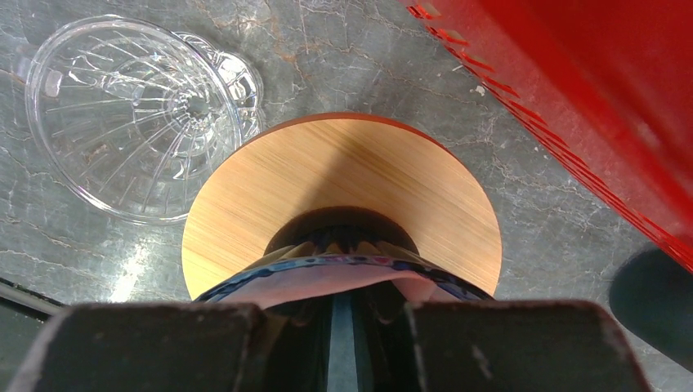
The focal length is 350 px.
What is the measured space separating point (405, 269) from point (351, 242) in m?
0.03

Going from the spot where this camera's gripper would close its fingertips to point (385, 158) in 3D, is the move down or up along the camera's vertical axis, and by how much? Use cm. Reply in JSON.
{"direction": "up", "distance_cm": 3.0}

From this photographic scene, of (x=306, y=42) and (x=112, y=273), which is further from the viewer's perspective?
(x=112, y=273)

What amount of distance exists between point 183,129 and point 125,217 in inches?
3.71

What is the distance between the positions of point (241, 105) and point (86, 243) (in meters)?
0.18

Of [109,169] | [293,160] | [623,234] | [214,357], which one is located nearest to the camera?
[214,357]

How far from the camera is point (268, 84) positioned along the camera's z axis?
0.24m

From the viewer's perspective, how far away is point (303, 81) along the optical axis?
244 mm

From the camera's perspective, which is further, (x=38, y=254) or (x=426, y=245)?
(x=38, y=254)

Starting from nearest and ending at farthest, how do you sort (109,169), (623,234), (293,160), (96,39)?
(293,160)
(96,39)
(109,169)
(623,234)

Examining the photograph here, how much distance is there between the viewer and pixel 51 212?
0.931ft

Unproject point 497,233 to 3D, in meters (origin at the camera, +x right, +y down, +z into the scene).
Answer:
(0.054, 0.013, 0.125)

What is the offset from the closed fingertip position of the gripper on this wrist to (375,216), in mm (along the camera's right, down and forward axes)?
(13, -11, -27)

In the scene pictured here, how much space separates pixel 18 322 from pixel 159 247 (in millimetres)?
168

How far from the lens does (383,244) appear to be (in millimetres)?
103

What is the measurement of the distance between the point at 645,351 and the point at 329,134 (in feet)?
1.36

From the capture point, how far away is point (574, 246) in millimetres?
296

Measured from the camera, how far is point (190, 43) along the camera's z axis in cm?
23.4

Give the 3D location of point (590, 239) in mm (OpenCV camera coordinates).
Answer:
(206, 36, 294)

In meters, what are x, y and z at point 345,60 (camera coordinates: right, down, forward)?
(0.000, -0.093, 0.239)

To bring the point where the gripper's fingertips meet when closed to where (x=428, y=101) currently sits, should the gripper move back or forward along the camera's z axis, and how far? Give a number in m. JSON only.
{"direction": "forward", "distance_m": 0.100}

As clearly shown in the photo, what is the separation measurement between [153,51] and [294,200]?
0.19 meters

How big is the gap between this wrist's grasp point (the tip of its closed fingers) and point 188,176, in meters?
0.17

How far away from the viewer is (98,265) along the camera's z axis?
0.30 meters

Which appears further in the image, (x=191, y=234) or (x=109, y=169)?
(x=109, y=169)

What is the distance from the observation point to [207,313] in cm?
3.4

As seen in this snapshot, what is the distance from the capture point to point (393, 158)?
0.11 metres
